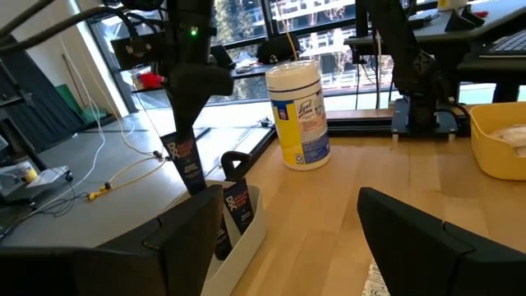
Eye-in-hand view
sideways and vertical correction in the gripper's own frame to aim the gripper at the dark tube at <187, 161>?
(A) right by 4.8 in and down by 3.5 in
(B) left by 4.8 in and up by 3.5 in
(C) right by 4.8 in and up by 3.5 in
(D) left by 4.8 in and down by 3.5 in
D
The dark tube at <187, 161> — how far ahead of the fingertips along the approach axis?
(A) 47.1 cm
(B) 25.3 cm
B
